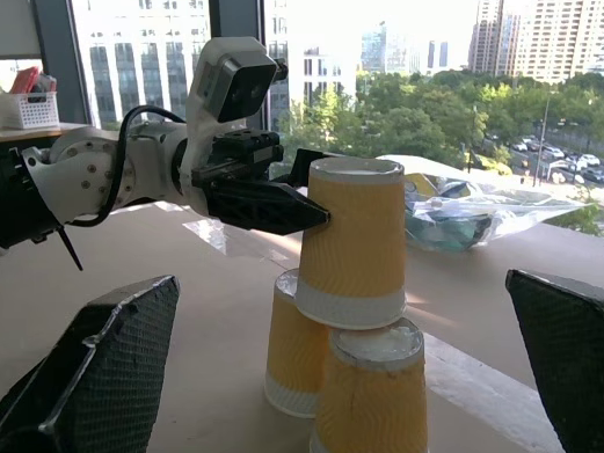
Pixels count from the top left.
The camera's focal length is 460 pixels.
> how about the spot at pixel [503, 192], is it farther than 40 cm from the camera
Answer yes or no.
Yes
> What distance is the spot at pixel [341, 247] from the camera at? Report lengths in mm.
247 mm
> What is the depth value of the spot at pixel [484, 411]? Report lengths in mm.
310 mm
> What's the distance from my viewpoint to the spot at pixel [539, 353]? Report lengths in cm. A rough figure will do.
9 cm
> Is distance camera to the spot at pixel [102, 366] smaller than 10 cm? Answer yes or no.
Yes
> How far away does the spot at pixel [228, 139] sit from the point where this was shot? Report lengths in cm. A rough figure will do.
31 cm
